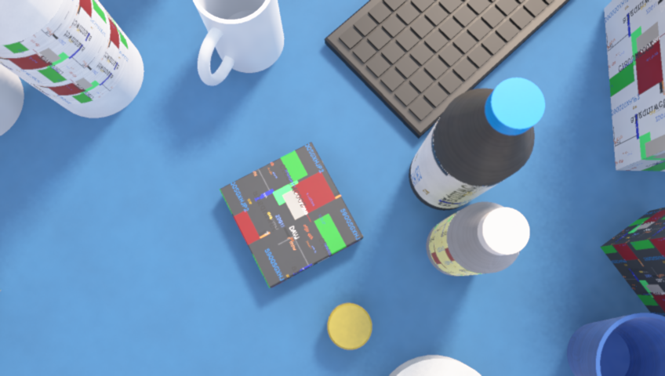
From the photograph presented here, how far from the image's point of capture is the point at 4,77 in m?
0.485

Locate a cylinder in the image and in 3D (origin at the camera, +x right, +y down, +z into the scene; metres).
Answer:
[349,326], at (0.014, 0.115, 0.450)

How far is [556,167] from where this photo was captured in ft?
1.655

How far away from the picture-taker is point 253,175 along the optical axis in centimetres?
47.8

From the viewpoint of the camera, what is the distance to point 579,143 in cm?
50.9

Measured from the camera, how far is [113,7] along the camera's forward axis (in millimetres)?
531

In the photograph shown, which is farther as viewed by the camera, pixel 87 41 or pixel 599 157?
pixel 599 157

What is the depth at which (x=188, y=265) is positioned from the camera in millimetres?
486

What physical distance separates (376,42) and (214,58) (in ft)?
0.513

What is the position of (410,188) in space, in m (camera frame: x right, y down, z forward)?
(0.072, 0.000, 0.500)

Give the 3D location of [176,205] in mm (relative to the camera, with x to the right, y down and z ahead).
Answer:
(-143, 16, 496)

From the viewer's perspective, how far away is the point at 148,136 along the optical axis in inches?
19.98

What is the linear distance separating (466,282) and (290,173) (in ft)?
0.608

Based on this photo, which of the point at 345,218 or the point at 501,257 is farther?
the point at 345,218

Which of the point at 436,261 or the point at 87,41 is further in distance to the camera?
the point at 436,261

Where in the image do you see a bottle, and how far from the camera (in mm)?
(477, 143), 335 mm

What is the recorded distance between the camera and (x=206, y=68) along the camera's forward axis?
444mm

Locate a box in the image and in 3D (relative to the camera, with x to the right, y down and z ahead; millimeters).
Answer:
[291,215], at (-36, 24, 472)

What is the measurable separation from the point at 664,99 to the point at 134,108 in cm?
45.9

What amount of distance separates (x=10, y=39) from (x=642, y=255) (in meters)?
0.492
